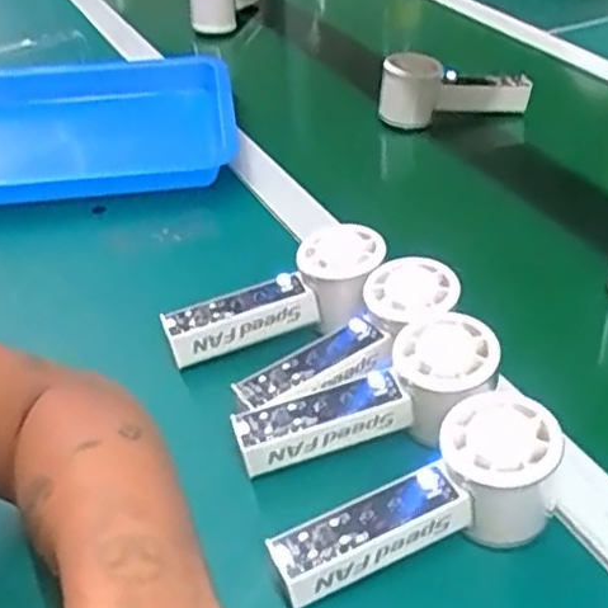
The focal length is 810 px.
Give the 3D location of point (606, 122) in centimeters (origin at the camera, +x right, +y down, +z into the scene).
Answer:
(37.7, -22.6, 101.1)

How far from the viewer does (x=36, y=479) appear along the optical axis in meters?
0.334

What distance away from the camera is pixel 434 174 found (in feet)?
2.655

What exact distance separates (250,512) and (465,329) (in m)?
0.155

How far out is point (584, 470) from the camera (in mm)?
439

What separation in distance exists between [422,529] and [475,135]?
553 mm

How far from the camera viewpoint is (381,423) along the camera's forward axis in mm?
448

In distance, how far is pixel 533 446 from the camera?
0.383 m

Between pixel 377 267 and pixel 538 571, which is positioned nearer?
pixel 538 571

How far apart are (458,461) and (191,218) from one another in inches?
14.64

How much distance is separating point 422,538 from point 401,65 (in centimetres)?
55.0

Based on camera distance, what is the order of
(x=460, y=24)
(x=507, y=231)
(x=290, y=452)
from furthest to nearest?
1. (x=460, y=24)
2. (x=507, y=231)
3. (x=290, y=452)

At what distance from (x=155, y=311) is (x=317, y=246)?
169mm

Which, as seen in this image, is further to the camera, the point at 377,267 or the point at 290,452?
the point at 377,267

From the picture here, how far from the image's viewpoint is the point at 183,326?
0.515 metres

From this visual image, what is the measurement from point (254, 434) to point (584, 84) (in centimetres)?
75.3

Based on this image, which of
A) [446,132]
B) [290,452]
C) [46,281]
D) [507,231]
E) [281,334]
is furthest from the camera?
[446,132]

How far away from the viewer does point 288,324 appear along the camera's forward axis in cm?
53.1

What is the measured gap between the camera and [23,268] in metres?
0.670

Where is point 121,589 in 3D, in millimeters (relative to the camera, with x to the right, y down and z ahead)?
(-58, 91, 257)

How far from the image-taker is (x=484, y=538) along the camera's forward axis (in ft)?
1.325

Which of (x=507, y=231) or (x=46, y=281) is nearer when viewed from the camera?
(x=46, y=281)

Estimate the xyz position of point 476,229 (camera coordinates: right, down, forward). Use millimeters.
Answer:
(169, -73, 790)
